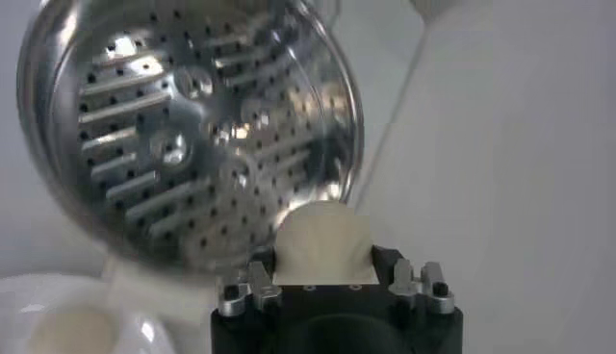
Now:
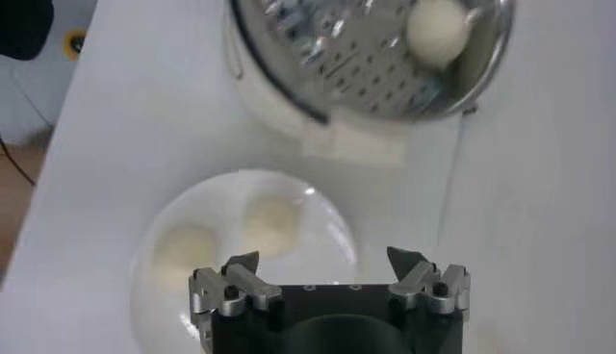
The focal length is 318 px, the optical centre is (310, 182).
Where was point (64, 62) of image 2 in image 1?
out of view
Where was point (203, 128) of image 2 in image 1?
[21, 211]
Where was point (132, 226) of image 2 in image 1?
out of view
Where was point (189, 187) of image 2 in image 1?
out of view
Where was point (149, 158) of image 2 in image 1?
out of view
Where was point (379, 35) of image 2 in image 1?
[227, 164]
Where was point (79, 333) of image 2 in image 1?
out of view
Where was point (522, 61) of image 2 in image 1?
[395, 200]
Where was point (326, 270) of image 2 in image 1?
out of view
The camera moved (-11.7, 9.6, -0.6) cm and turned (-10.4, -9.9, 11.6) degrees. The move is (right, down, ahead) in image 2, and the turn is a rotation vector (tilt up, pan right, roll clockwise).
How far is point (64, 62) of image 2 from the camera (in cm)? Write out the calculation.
Same point in image 1: out of view, so can't triangulate
Estimated depth: about 80.6 cm
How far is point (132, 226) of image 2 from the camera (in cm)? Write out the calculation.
Same point in image 1: out of view, so can't triangulate
Estimated depth: about 39.7 cm
